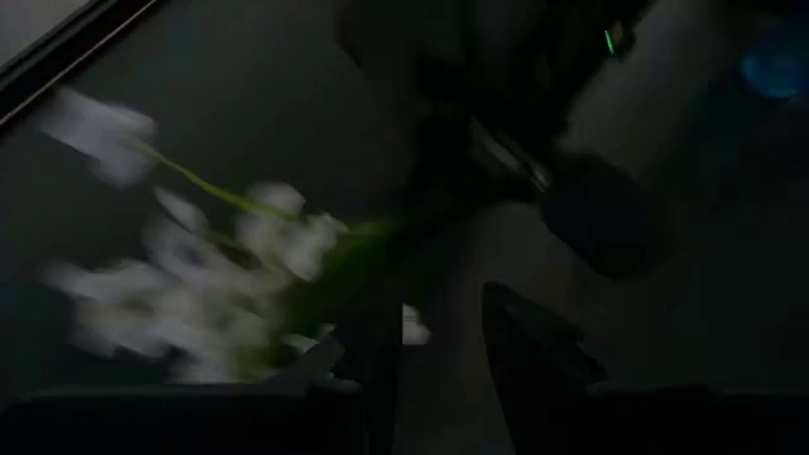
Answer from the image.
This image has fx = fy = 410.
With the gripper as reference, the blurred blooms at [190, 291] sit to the left.
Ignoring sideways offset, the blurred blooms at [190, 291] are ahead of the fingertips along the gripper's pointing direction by 18.3 centimeters.
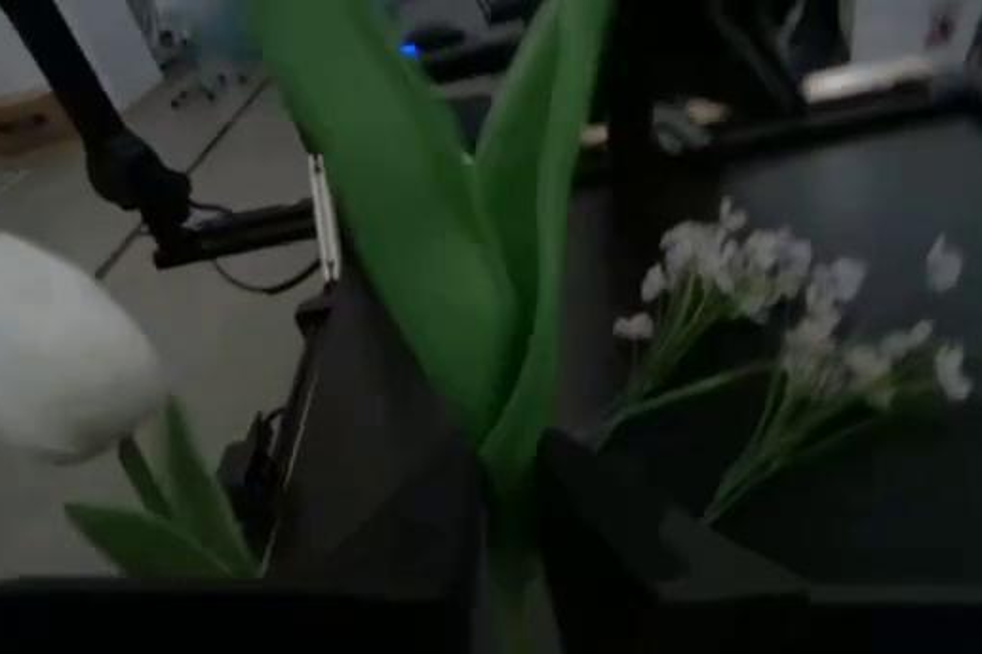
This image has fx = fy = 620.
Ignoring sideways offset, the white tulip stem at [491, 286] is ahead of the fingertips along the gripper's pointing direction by 0.7 centimeters.
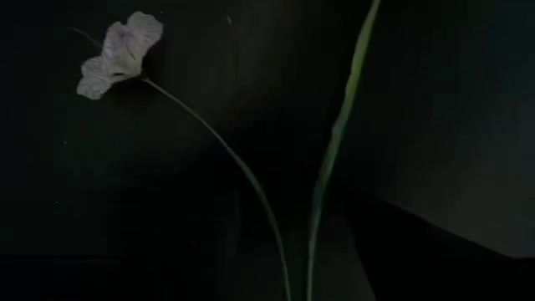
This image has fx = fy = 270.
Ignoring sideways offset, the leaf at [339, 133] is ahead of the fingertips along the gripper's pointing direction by 0.8 centimeters.
